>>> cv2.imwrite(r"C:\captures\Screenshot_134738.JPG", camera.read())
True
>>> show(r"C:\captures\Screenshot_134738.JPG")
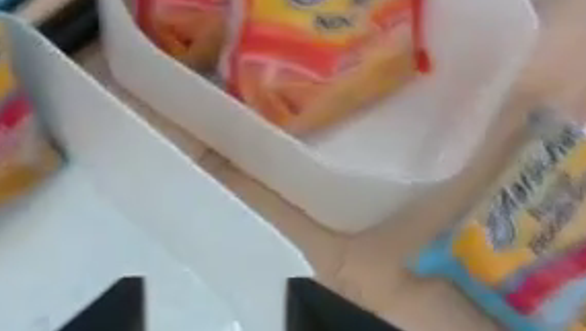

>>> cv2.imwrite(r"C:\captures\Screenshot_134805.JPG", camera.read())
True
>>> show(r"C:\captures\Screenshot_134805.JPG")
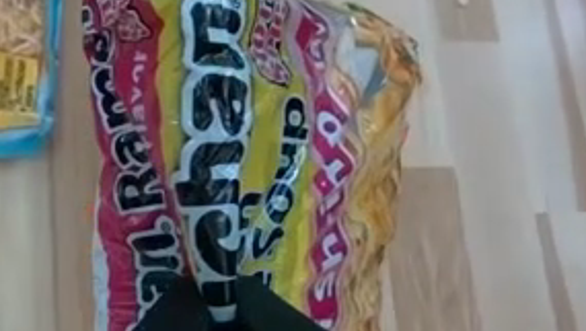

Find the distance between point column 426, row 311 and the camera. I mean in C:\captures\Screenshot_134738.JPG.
35.9 cm.

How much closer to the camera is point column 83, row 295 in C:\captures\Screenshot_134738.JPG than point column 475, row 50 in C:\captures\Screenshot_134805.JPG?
9.8 cm.

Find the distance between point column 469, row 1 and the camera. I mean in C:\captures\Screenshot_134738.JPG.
38.5 cm.

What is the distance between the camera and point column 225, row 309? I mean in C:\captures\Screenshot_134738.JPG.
32.4 cm.

